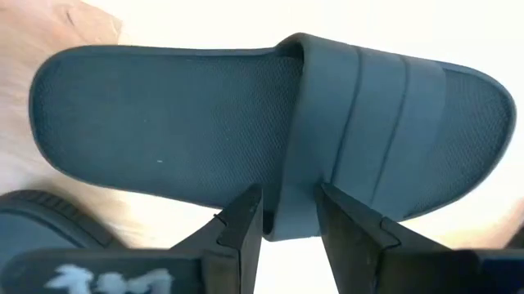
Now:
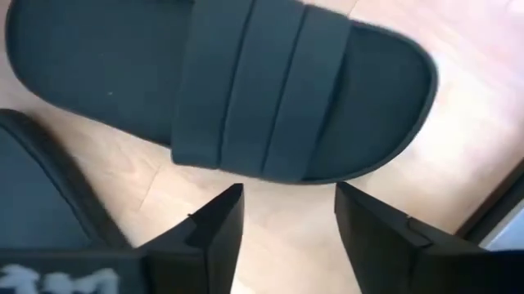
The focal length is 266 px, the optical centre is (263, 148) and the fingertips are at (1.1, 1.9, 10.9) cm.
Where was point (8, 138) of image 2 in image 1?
[28, 222]
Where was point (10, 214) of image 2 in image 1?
out of view
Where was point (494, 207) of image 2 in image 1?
out of view
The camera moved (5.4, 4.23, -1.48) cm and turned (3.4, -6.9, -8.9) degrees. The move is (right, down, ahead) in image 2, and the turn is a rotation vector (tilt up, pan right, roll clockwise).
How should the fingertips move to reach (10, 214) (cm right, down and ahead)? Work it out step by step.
Same point in image 1: out of view, so can't triangulate
Estimated depth ~ 18.6 cm
Right of the camera ~ -17.9 cm
Down from the camera ~ 4.7 cm
From the fingertips = (right, down, depth) - fingertips = (-17.9, 4.7, 18.6) - (1.1, 1.9, 10.9) = (-19.0, 2.8, 7.7) cm
Between the fingers? no
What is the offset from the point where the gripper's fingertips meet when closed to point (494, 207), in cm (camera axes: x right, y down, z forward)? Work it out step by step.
Same point in image 1: out of view, so can't triangulate
Estimated depth ~ 15.5 cm
Right of the camera ~ 13.6 cm
Down from the camera ~ 3.5 cm
From the fingertips = (right, down, depth) - fingertips = (13.6, 3.5, 15.5) - (1.1, 1.9, 10.9) = (12.5, 1.6, 4.6) cm
Between the fingers? no
